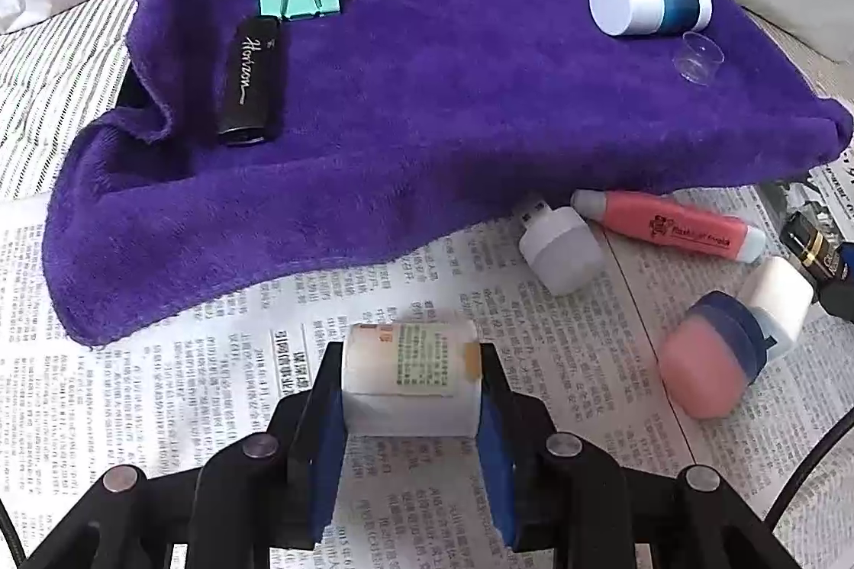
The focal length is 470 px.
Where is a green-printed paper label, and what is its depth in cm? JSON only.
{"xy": [410, 376], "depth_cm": 9.9}
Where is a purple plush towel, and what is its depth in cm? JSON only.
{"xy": [456, 105], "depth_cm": 18.9}
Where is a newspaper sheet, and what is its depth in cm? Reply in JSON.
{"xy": [234, 395], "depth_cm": 13.1}
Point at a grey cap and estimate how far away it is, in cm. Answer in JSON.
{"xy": [588, 205], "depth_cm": 15.8}
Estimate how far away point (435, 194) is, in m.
0.140
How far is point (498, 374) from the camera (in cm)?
10.2
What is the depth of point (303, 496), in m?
0.070
